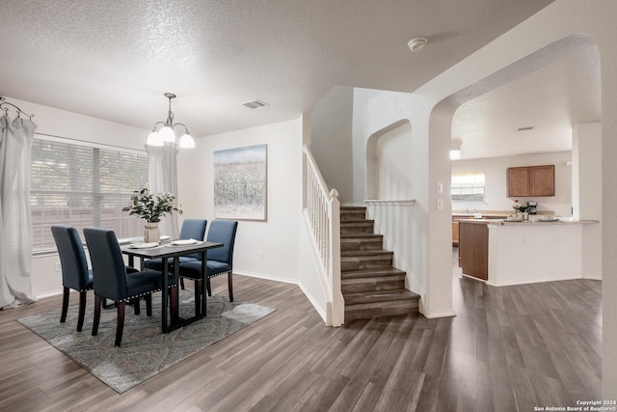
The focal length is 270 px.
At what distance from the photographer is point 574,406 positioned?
1.59m

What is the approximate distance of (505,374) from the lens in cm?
190

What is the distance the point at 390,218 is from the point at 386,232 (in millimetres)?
236

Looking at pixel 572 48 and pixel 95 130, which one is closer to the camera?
pixel 572 48

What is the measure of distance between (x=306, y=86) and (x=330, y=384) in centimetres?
270

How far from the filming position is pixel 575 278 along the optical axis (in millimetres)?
4352

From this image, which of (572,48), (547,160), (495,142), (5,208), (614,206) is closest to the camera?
(614,206)

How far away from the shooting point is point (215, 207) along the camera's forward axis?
497cm

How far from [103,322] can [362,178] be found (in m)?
4.04

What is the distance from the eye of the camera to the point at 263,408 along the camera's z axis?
1.60 meters

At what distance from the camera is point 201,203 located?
17.0ft

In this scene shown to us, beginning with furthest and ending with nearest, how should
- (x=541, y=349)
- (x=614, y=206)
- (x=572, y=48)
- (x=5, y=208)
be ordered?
1. (x=5, y=208)
2. (x=541, y=349)
3. (x=572, y=48)
4. (x=614, y=206)

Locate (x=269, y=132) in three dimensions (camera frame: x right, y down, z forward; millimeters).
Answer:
(-629, -1181, 4418)

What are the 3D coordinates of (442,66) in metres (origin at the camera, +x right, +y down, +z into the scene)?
(1.22, -1.26, 2.48)

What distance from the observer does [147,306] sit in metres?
2.90

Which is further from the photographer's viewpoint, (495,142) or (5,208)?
(495,142)

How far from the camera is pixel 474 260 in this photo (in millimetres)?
4445

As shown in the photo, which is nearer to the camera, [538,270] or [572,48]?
[572,48]

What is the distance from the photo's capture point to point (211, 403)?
1642 mm

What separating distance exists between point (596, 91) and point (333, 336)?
155 inches

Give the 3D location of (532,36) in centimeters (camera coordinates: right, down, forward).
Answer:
(146, -111, 179)

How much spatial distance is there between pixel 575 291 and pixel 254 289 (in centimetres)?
437

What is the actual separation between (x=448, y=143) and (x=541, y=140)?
4082mm
